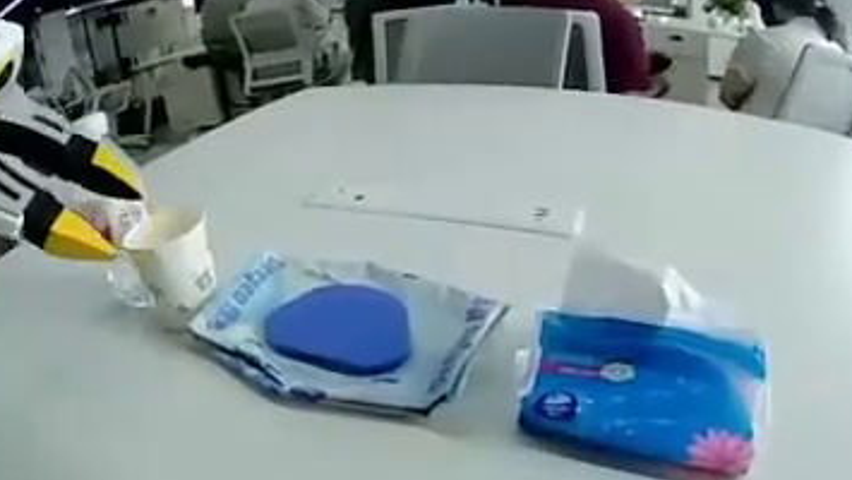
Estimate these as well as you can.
To grasp the blue disc, the gripper must open about 4.1 inches.
The actual distance between the blue tissue pack at (668, 394) and the paper cup at (166, 246) is close to 13.5 inches.
